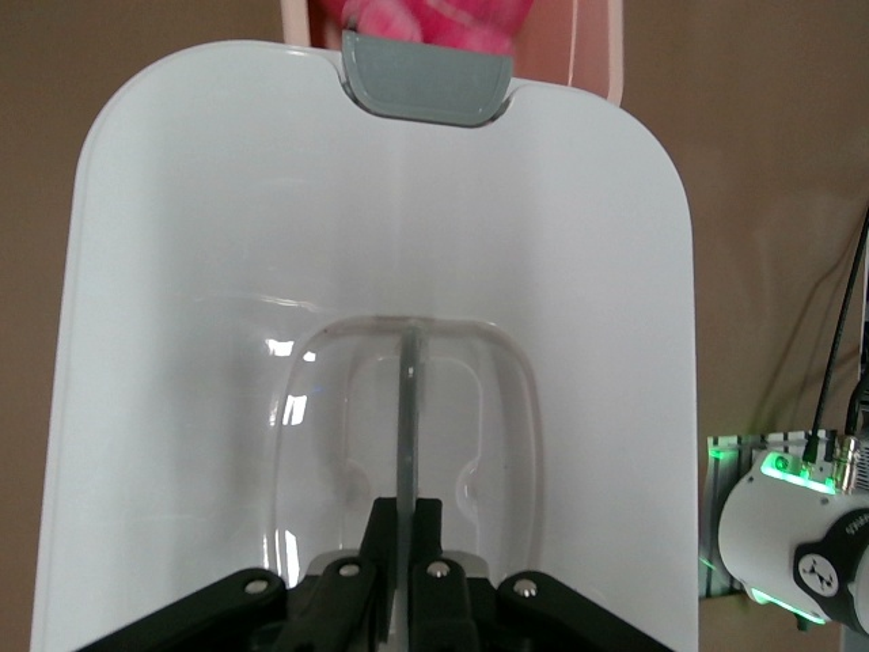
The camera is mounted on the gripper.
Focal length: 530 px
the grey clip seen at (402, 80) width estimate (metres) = 0.025
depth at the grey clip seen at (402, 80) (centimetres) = 18.0
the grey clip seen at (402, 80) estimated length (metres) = 0.056
